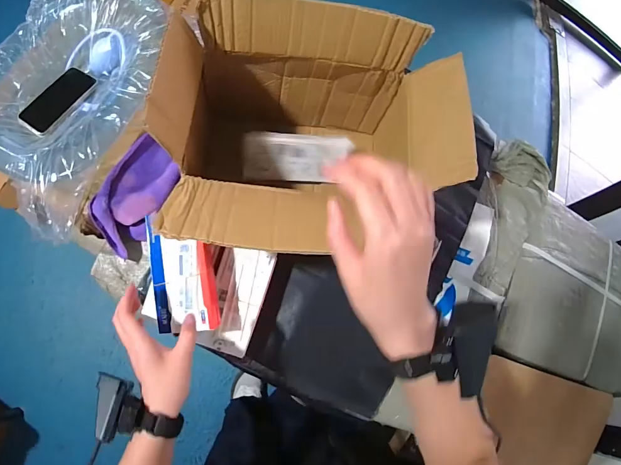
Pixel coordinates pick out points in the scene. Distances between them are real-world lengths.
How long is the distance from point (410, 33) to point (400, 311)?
0.31 m

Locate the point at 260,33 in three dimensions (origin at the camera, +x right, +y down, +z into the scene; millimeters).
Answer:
(-51, -230, 405)

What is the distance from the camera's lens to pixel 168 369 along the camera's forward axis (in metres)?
0.36

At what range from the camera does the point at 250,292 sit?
0.52 m

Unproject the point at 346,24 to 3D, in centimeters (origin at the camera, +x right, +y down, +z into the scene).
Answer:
(5.1, -23.1, 39.3)

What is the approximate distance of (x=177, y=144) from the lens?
0.38 metres

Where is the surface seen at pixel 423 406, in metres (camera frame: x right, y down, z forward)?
(0.103, 0.150, 0.299)

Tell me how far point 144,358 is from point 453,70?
0.46 meters

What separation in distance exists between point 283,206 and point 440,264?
37.1 cm

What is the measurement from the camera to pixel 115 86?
19.37 inches

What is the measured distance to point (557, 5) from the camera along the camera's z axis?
1.78m

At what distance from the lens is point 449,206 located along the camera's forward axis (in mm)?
659

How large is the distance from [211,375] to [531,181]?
1.10 m

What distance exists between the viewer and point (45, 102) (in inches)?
20.87

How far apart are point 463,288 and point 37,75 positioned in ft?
2.80

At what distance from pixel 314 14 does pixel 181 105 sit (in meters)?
0.18

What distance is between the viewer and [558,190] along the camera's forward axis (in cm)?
157.1

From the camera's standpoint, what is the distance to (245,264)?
1.728ft
